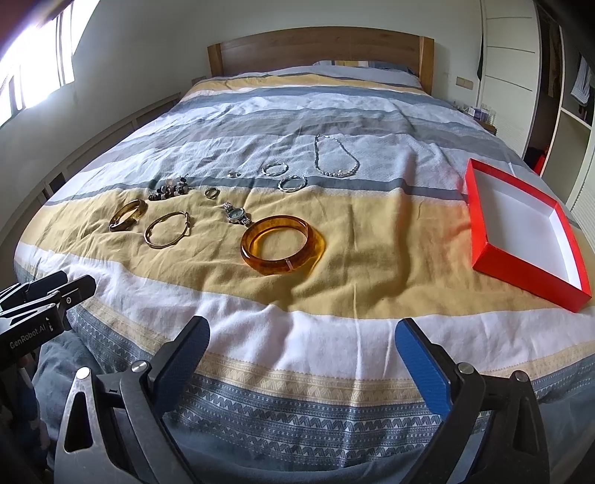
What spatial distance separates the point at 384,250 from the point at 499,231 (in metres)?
0.187

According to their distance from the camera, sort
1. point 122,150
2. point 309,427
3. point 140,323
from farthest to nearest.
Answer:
1. point 122,150
2. point 140,323
3. point 309,427

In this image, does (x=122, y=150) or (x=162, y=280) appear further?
(x=122, y=150)

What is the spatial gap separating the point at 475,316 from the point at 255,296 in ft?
0.633

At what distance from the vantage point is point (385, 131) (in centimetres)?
42.0

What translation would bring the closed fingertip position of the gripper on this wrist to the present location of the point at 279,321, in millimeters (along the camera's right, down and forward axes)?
(-20, 16, 44)

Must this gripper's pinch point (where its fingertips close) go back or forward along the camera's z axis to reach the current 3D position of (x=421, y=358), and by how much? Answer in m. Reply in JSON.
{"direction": "back", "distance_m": 0.049}

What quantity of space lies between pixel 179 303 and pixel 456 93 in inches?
89.11

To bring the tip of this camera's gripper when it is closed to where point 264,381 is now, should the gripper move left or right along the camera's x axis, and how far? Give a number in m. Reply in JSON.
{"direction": "left", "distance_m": 0.028}

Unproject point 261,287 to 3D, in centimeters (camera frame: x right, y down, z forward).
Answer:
(-3.6, 2.8, 19.3)

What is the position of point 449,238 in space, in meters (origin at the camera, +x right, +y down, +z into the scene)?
(0.168, -0.018, 0.225)

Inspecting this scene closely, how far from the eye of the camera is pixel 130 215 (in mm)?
292

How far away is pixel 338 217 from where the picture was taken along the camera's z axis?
250 millimetres

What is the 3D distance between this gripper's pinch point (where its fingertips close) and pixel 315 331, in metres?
0.040

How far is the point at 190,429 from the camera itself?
0.123 m

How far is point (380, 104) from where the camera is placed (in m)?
0.654

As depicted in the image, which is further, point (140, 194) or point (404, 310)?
point (140, 194)

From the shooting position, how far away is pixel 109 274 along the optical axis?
0.664 feet

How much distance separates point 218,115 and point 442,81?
1.801 metres

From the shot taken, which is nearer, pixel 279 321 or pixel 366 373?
pixel 366 373

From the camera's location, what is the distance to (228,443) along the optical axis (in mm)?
119

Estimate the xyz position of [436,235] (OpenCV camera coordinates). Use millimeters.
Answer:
(151, -20, 228)

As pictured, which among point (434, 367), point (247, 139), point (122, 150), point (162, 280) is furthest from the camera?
point (122, 150)

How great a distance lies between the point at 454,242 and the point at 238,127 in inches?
21.67

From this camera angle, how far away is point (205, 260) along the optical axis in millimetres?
216

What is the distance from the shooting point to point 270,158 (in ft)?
1.214

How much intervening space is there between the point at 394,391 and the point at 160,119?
1.414 metres
